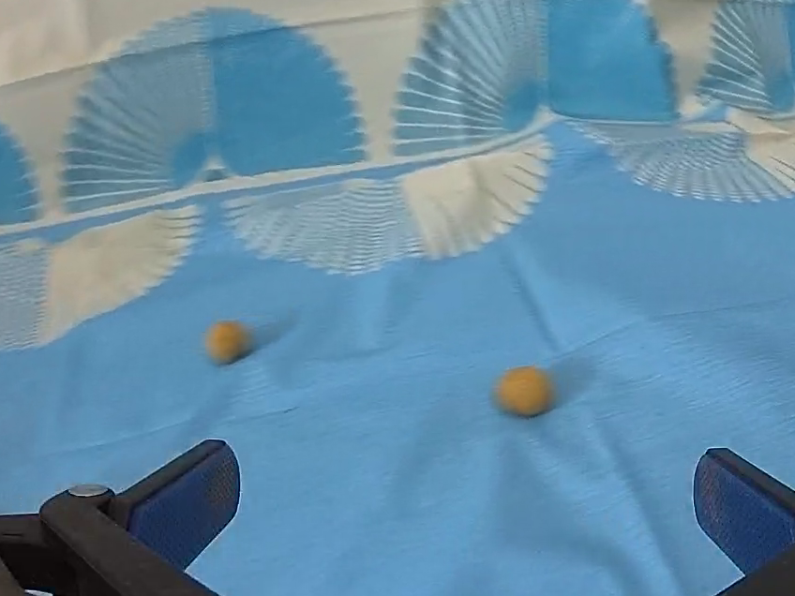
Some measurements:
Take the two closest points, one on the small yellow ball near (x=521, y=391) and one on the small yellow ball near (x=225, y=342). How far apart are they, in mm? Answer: 154
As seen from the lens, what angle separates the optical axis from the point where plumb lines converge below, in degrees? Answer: 53
